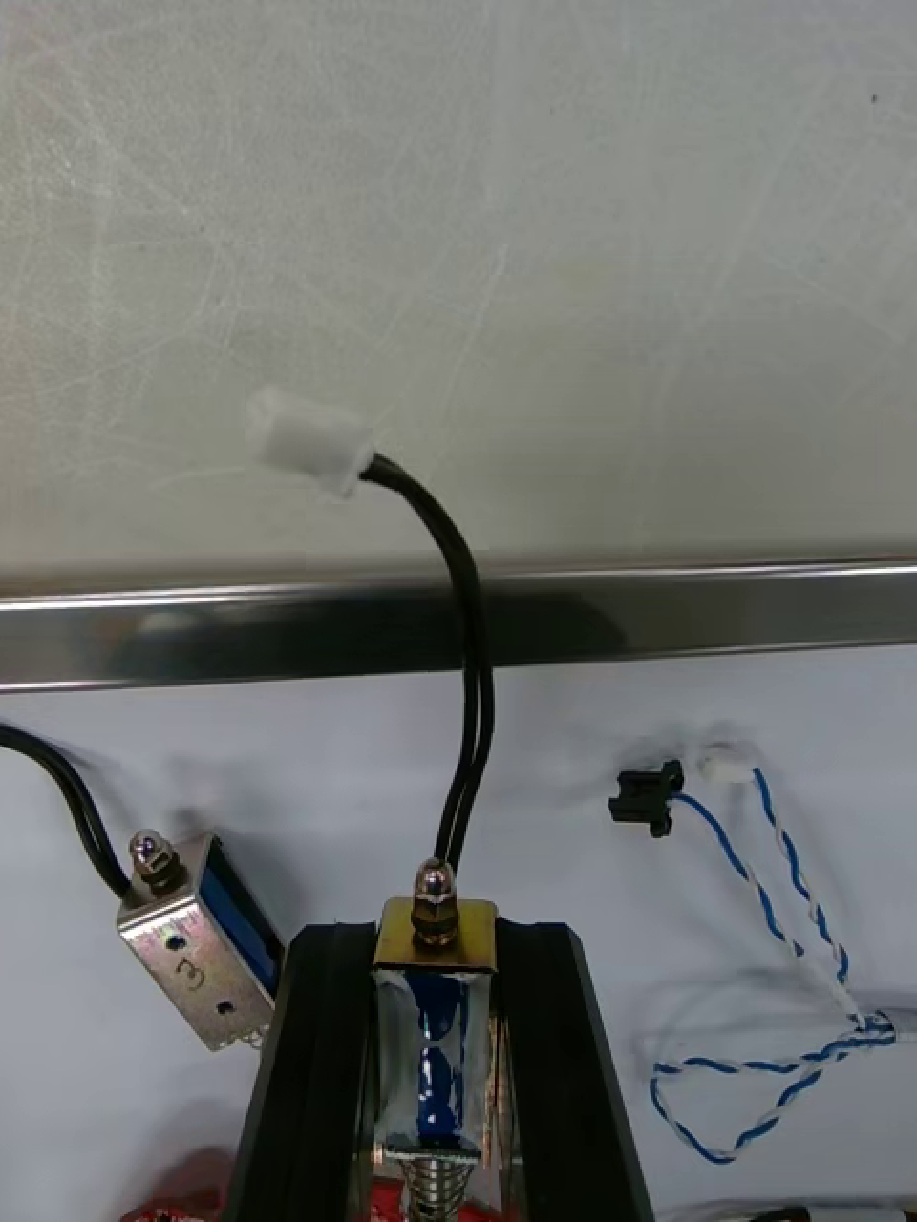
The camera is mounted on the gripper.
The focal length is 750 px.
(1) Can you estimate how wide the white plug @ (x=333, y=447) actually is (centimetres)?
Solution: 1.0 centimetres
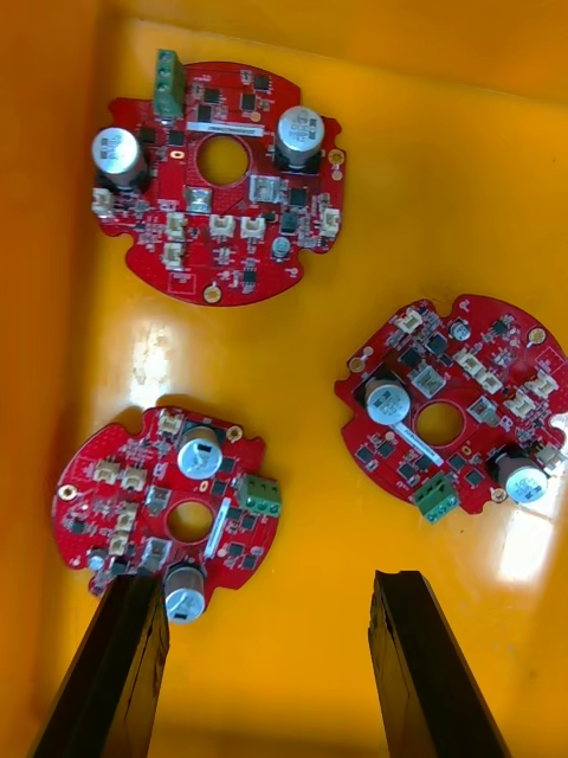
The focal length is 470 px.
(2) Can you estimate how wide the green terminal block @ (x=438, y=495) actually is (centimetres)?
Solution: 1.7 centimetres
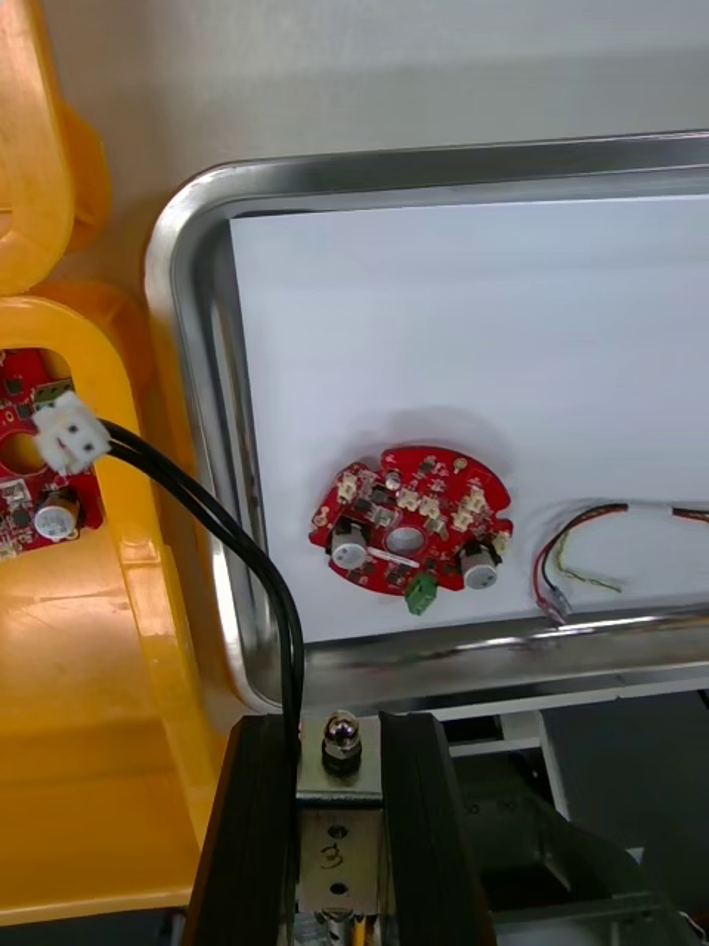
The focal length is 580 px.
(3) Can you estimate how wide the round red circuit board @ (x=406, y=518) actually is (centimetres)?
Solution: 9.2 centimetres
